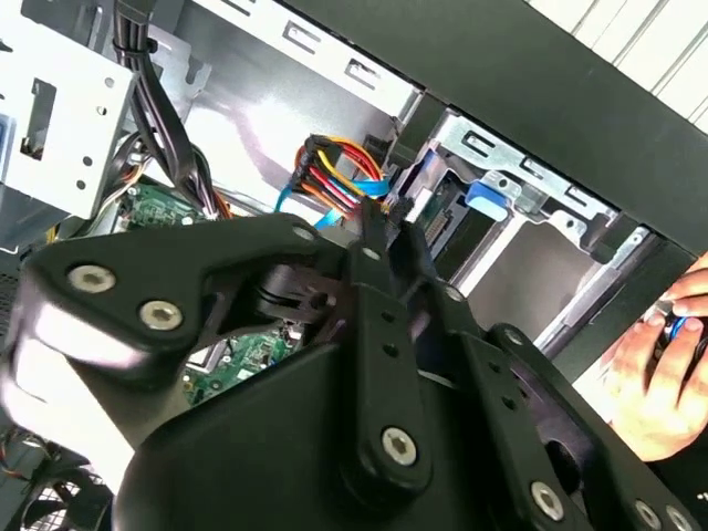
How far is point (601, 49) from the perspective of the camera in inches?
11.79

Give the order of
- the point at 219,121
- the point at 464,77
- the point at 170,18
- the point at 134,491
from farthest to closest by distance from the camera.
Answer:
the point at 219,121
the point at 170,18
the point at 464,77
the point at 134,491

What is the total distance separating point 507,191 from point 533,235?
108 millimetres

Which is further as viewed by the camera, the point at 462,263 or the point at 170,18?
the point at 170,18

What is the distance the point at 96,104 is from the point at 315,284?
0.104 m

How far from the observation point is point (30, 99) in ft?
0.481

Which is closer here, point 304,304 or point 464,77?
point 304,304

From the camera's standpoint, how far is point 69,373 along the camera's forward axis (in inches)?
2.56

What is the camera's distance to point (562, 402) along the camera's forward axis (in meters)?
0.101

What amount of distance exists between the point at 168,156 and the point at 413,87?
12.1cm

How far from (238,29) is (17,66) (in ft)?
0.552

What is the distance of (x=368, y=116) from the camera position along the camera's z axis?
0.311 m

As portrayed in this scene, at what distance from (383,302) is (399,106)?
0.079 metres

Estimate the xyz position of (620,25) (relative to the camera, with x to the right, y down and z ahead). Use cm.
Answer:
(18.1, -16.1, 29.3)

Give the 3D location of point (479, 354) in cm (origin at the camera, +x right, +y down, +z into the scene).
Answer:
(2.8, 2.0, 9.6)

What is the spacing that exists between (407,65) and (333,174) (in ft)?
0.183

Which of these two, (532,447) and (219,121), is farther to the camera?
(219,121)

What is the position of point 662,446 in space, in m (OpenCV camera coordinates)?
(0.297, 0.176, 0.415)

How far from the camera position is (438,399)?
0.288 feet

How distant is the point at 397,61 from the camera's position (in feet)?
0.451

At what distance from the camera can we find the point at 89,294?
65mm

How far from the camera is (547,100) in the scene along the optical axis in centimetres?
14.4

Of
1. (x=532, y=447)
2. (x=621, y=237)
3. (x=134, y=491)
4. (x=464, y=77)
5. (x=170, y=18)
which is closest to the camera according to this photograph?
(x=134, y=491)
